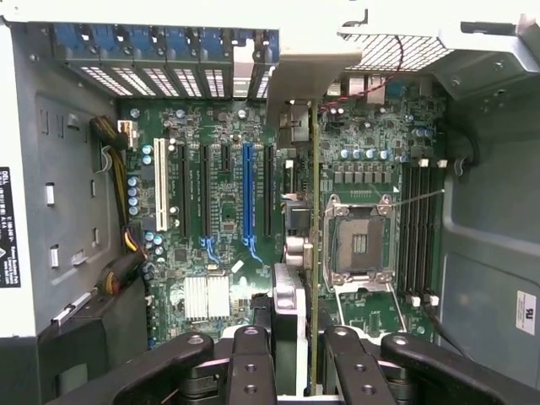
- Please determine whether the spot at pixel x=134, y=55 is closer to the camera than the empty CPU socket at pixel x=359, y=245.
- yes
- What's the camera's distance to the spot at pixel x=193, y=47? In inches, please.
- 8.1 inches or so.
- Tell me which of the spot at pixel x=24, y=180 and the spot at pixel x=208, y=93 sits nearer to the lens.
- The spot at pixel x=24, y=180 is closest.
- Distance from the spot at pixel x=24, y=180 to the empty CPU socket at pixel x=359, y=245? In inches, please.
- I get 11.2 inches.
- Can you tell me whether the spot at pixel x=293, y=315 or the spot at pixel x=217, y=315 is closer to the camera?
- The spot at pixel x=293, y=315 sits closer.
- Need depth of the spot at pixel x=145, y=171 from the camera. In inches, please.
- 12.3 inches.
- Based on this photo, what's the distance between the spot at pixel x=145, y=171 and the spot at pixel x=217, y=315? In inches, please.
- It's about 6.2 inches.
